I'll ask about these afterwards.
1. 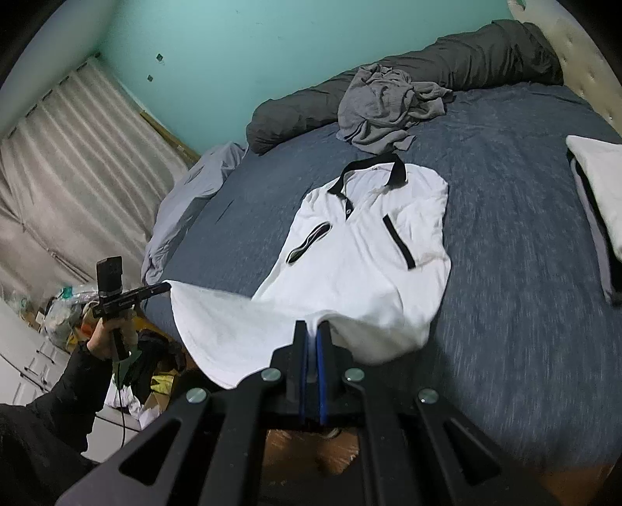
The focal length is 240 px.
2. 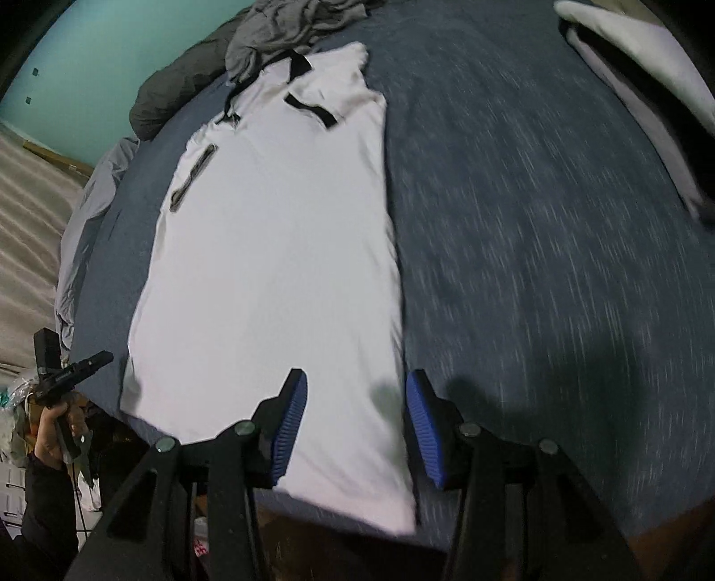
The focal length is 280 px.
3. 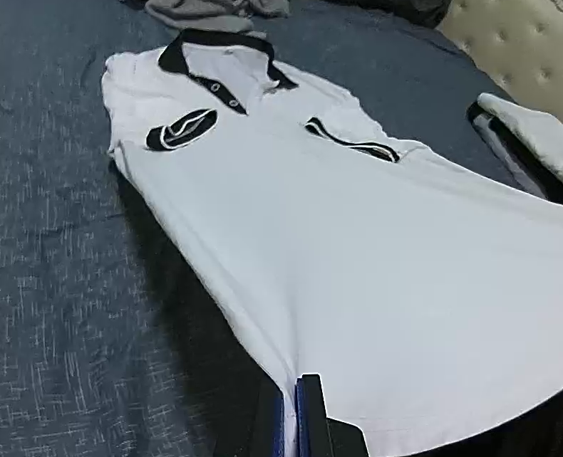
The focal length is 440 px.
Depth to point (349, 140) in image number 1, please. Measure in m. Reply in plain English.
About 0.82m.
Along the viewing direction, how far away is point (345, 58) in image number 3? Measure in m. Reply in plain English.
Depth: 0.94m.
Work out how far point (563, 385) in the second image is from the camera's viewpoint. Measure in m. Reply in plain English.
About 0.13m.
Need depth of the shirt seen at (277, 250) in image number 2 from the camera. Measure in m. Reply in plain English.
It's about 0.26m away.
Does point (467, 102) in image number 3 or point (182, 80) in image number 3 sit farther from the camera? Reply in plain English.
That would be point (467, 102) in image number 3.
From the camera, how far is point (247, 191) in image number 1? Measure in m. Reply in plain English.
I'd estimate 1.11m.
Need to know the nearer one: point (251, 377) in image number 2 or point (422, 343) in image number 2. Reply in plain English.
The nearer one is point (422, 343) in image number 2.
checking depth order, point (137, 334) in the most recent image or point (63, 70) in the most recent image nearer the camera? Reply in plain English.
Pretty sure it's point (137, 334) in the most recent image.
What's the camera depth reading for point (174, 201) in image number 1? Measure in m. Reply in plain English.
It's 1.47m away.
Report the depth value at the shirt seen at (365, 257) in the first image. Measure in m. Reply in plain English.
About 0.47m from the camera.
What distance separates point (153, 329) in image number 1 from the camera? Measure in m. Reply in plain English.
About 1.47m from the camera.
